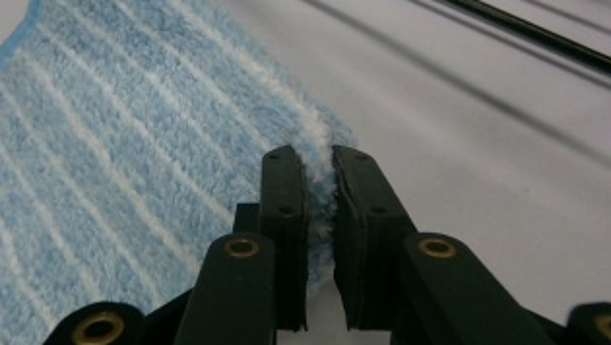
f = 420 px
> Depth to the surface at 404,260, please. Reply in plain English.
Looking through the camera, the surface at 404,260 is about 69 millimetres away.
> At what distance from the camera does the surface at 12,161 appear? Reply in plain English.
Seen from the camera, the surface at 12,161 lies at a depth of 150 millimetres.
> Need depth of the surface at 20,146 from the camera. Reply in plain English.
Measured from the camera, the surface at 20,146 is 153 millimetres away.
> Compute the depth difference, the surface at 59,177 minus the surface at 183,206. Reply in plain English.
The range offset of the surface at 59,177 beyond the surface at 183,206 is 25 millimetres.
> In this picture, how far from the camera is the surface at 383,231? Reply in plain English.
The surface at 383,231 lies at roughly 73 millimetres from the camera.
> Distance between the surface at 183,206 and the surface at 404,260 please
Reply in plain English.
The surface at 404,260 lies at a distance from the surface at 183,206 of about 66 millimetres.
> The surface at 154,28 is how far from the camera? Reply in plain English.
From the lens, the surface at 154,28 is about 156 millimetres away.
